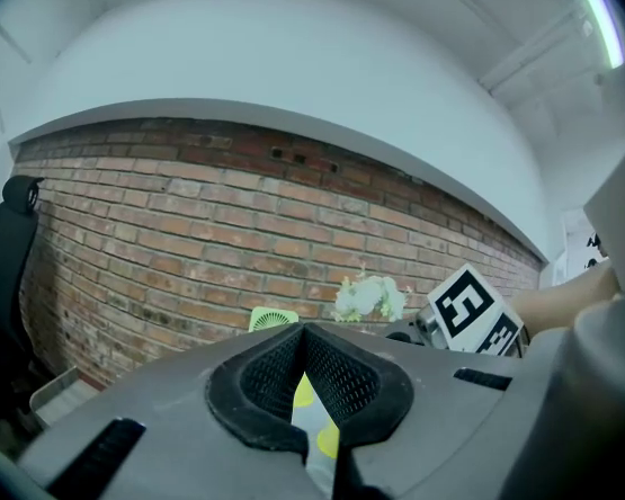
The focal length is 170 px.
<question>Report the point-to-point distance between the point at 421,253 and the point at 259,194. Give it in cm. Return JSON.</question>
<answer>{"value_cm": 62.9}</answer>
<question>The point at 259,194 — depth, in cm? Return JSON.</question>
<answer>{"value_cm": 47.9}</answer>
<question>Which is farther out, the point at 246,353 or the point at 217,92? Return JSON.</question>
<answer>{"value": "point at 217,92"}</answer>
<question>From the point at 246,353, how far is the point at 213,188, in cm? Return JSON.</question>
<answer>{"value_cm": 51.7}</answer>
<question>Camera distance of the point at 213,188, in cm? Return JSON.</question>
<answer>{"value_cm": 44.6}</answer>
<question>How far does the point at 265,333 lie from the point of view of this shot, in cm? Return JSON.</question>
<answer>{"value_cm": 9.2}</answer>
